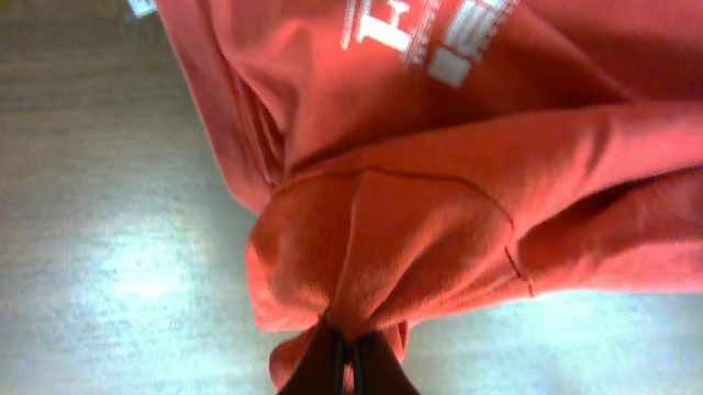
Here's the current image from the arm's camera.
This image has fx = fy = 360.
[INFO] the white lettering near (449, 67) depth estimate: 15.4 centimetres
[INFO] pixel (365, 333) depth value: 7.6 centimetres
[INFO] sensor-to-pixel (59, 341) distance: 21.7 centimetres
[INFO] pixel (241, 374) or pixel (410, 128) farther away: Pixel (241, 374)
